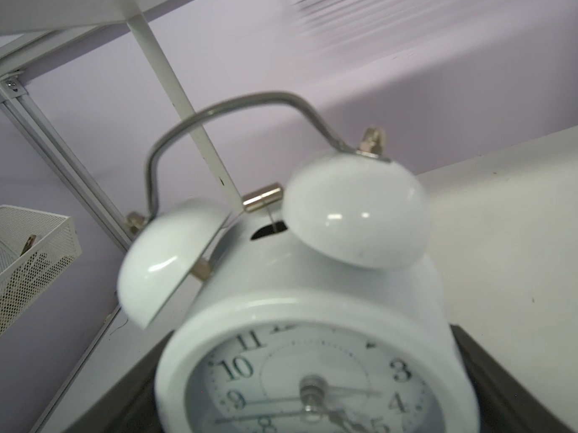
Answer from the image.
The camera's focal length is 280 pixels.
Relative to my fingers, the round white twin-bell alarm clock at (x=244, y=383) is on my left.
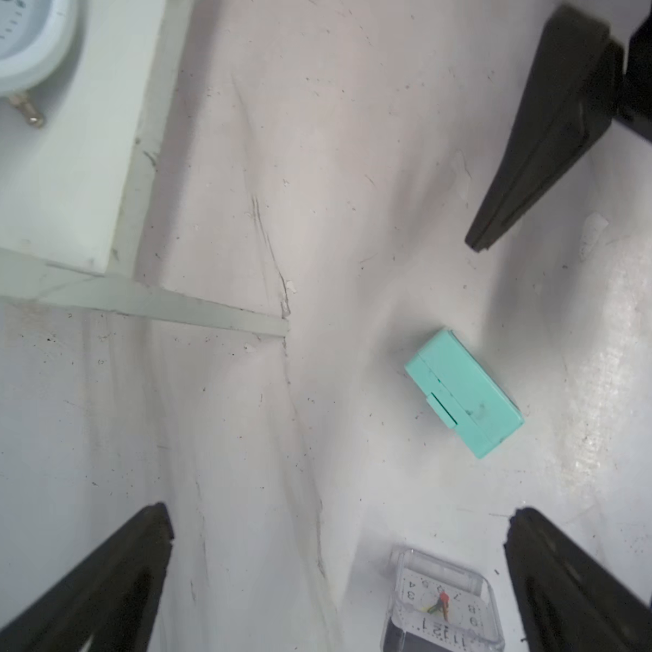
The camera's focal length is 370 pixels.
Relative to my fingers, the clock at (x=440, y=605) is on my right.
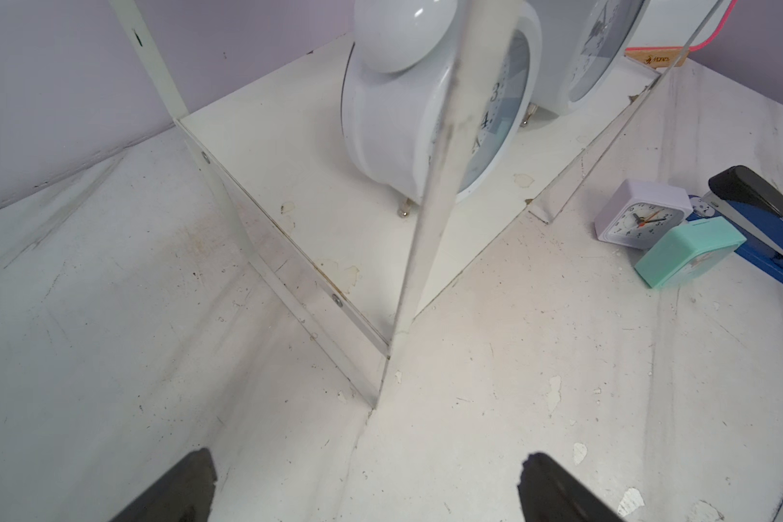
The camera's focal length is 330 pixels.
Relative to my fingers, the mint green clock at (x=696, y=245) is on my right.
